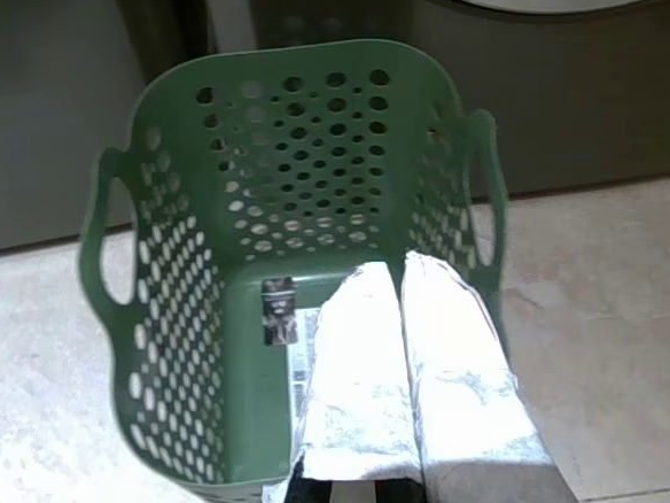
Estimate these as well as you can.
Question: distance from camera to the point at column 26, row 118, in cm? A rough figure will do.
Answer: 75cm.

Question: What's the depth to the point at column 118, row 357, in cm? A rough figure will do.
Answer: 52cm.

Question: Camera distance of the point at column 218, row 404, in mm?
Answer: 760mm.

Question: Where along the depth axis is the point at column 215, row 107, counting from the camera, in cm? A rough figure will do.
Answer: 70cm.

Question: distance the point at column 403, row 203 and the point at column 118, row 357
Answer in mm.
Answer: 383mm.

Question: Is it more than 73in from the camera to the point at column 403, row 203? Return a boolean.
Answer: False

